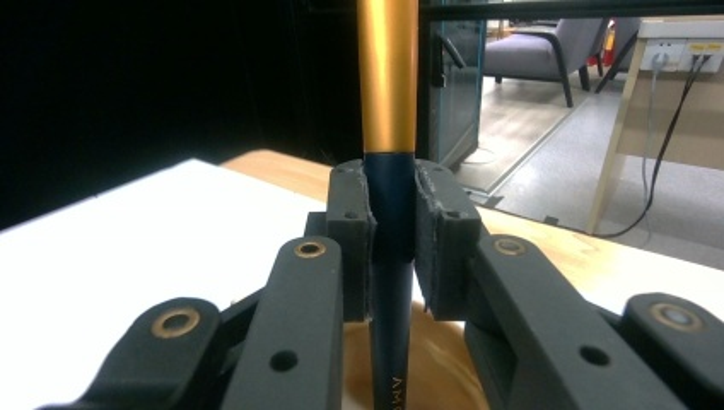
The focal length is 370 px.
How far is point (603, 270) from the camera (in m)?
0.276
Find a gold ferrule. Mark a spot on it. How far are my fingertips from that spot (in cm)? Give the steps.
Where the fingertips would meet: at (390, 226), depth: about 11.2 cm
Gold ferrule: at (381, 106), depth: about 8.0 cm
Forward = object depth - fingertip depth = 8.0 - 11.2 = -3.2 cm
Right of the fingertips: about -0.4 cm
Down from the fingertips: about -2.8 cm
Total distance = sqrt(forward^2 + right^2 + down^2) = sqrt((-3.2)^2 + (-0.4)^2 + (-2.8)^2) = 4.3 cm
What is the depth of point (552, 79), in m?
2.836
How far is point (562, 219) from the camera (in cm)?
153.8
